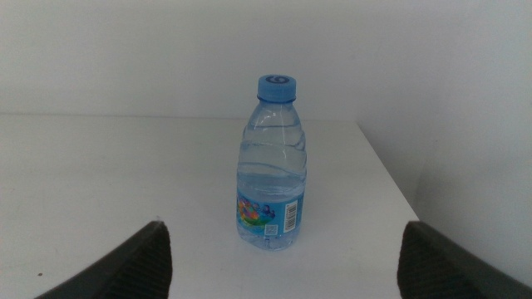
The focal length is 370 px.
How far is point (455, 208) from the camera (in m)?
0.583
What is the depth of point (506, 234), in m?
0.464
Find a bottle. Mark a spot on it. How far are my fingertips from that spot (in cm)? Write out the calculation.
Where the fingertips would meet: at (283, 252), depth ≈ 11.9 cm
Bottle: at (272, 157), depth ≈ 32.5 cm
Forward = object depth - fingertip depth = 32.5 - 11.9 = 20.6 cm
Right of the fingertips ≈ 0.3 cm
Down from the fingertips ≈ -2.7 cm
Straight-line distance = sqrt(forward^2 + right^2 + down^2) = sqrt(20.6^2 + 0.3^2 + (-2.7)^2) = 20.8 cm
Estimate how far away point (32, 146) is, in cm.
52.8
